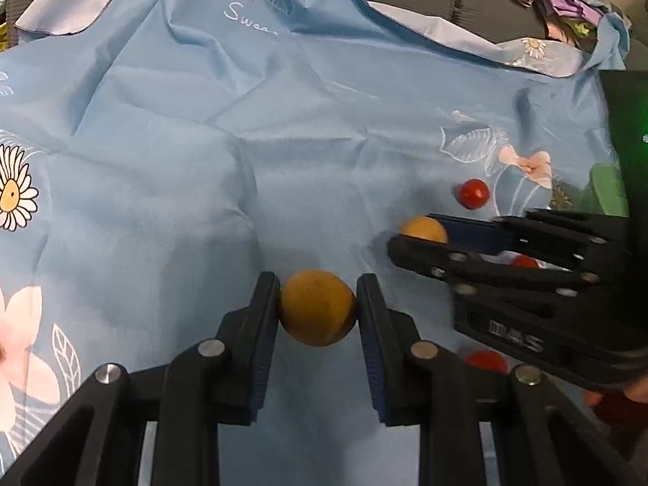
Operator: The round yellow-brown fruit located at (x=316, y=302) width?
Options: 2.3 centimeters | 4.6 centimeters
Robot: 2.3 centimeters
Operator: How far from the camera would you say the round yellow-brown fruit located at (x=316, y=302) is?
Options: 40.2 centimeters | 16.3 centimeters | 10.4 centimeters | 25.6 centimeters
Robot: 10.4 centimeters
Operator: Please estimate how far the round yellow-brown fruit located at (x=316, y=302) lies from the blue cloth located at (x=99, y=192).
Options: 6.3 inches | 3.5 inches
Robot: 6.3 inches
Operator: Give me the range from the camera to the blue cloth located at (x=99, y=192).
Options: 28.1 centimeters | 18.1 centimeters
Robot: 18.1 centimeters
